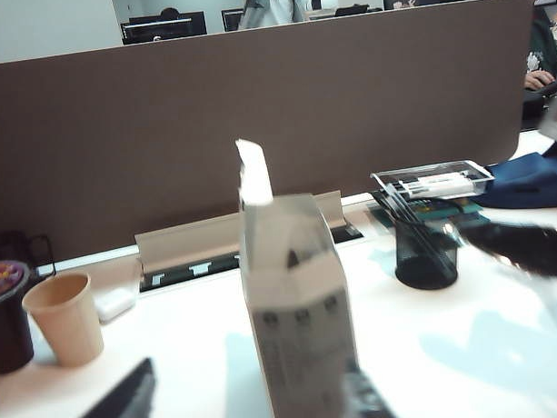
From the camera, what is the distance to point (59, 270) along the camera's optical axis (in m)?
0.734

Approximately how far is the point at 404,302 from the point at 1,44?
2.087 metres

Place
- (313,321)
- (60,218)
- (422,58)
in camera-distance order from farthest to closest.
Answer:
(422,58), (60,218), (313,321)

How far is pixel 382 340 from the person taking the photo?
1.541 ft

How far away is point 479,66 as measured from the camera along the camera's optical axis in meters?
0.772

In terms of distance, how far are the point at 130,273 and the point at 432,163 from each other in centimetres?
60.5

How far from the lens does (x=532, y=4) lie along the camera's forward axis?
754 millimetres

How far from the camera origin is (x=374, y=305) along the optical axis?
52.9 centimetres

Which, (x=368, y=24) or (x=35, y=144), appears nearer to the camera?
(x=35, y=144)

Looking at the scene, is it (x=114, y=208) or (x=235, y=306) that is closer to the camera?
(x=235, y=306)

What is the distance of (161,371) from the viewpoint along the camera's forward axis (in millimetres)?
476

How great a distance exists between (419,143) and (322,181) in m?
0.208

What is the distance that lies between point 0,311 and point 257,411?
0.304 meters

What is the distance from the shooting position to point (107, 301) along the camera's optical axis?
0.588m

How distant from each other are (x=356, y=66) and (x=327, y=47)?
63mm

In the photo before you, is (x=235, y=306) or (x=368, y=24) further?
(x=368, y=24)

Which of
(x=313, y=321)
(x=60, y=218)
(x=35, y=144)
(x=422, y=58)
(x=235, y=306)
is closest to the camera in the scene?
(x=313, y=321)

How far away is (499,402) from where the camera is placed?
1.238 ft

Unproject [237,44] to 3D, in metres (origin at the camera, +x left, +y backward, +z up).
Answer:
(0.065, -0.656, 0.260)

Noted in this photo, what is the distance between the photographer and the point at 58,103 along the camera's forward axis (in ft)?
2.053

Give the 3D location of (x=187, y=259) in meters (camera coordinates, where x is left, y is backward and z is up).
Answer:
(0.156, -0.711, -0.087)

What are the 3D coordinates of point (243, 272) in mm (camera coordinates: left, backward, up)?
(24, -287, -44)

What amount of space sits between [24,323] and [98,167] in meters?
0.264
